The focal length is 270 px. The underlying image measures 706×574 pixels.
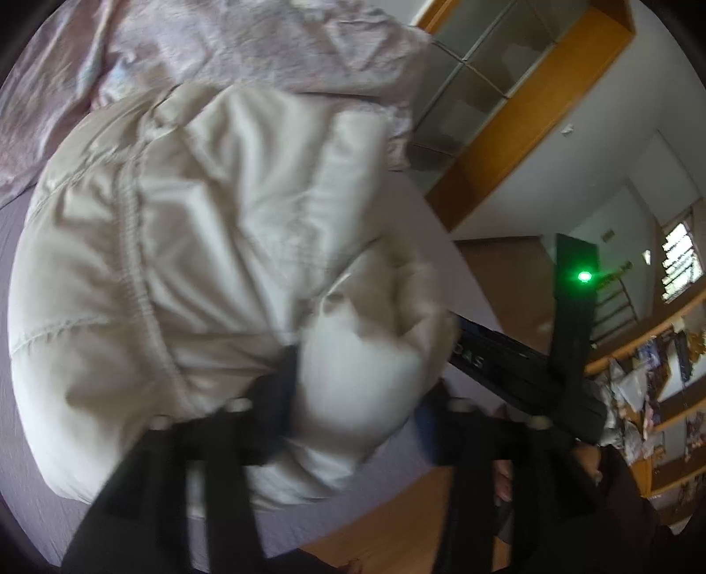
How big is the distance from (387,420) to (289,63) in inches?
17.27

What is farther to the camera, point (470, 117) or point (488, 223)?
point (488, 223)

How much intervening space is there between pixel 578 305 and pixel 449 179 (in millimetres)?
1552

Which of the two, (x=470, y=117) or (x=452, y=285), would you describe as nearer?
(x=452, y=285)

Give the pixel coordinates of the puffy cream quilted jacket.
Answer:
(198, 264)

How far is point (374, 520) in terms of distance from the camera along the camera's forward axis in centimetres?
18.6

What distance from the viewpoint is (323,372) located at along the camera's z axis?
91 millimetres

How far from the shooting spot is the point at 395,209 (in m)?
0.465

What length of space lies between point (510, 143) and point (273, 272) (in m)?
1.490

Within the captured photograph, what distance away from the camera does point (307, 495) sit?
0.314 feet

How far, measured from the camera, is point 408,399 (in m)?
0.085

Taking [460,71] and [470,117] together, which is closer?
[460,71]

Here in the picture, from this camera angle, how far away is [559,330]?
12.6 cm

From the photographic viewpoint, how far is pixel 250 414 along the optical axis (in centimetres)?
7.4

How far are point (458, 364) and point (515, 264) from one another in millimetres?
2582

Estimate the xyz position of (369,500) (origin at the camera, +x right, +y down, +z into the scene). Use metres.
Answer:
(0.017, 0.200, 0.197)

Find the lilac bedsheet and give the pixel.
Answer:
(26,463)

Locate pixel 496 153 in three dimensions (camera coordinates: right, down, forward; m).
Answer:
(0.771, -0.715, 1.171)

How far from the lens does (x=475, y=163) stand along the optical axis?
1.287m
